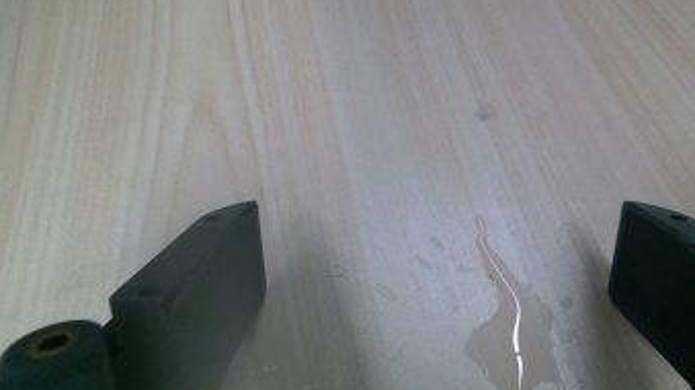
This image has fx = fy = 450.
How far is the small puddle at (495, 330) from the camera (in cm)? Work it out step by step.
True span: about 2.1 cm
Opposite edges: (465, 353), (538, 299)
Span in pixels = sqrt((538 - 465)^2 + (353 - 299)^2) = 91 px
Distance from the camera = focal length * true span / span in pixels = 450 * 2.1 / 91 = 10.4 cm
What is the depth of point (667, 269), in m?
0.073
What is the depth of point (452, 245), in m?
0.108
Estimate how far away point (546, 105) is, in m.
0.129
